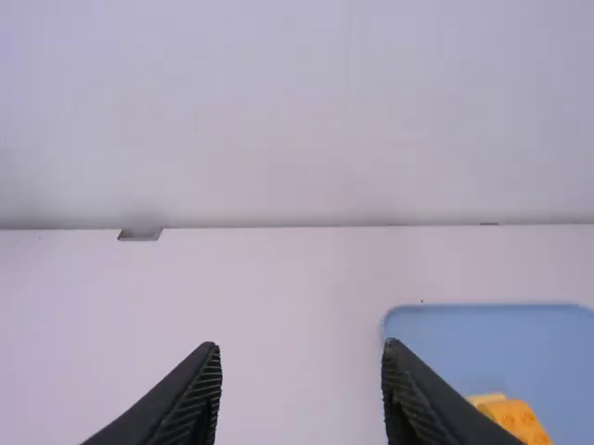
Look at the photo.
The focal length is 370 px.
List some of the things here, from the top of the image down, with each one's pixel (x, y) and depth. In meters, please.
1. blue tray: [542, 356], 0.399 m
2. orange block: [515, 416], 0.284 m

